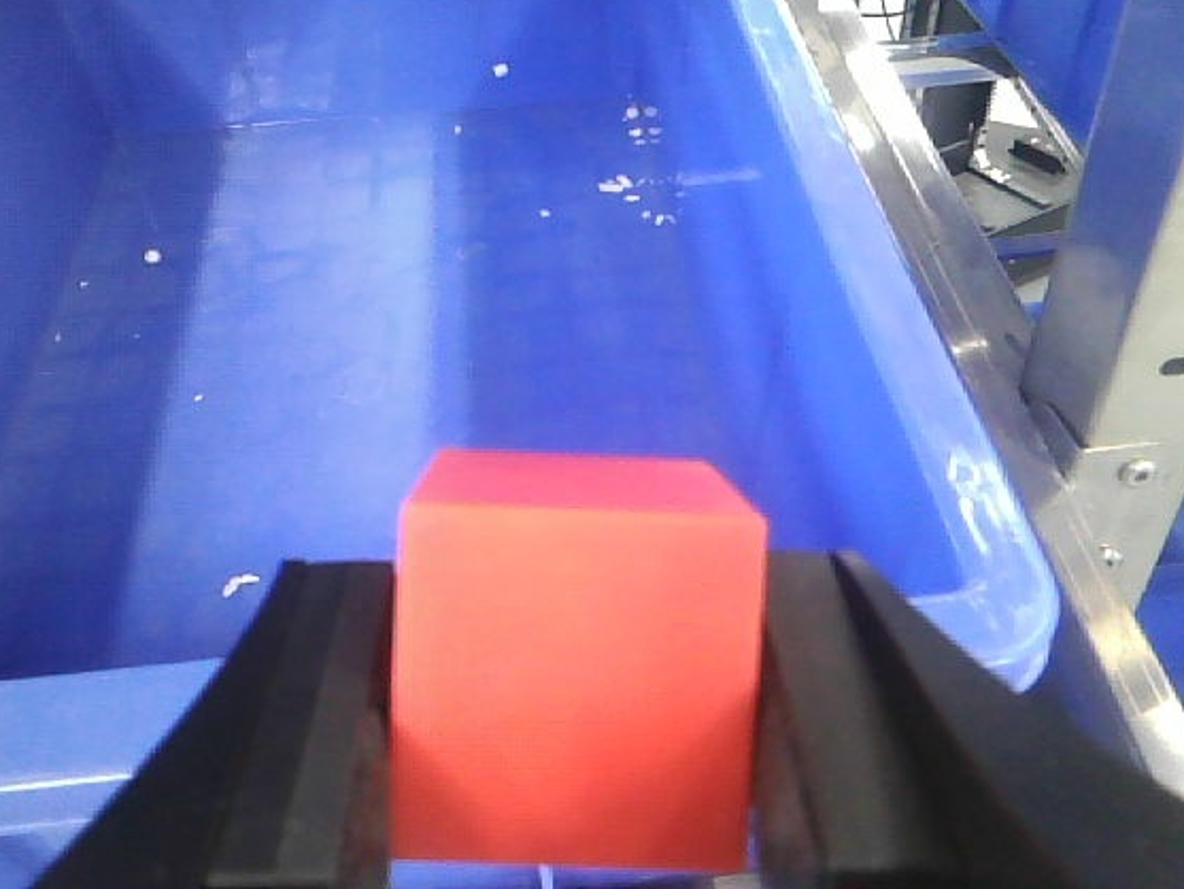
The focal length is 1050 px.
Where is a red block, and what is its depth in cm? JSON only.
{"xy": [579, 656], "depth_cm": 9.5}
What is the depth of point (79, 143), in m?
0.57
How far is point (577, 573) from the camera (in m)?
0.09
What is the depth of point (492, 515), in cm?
9.3
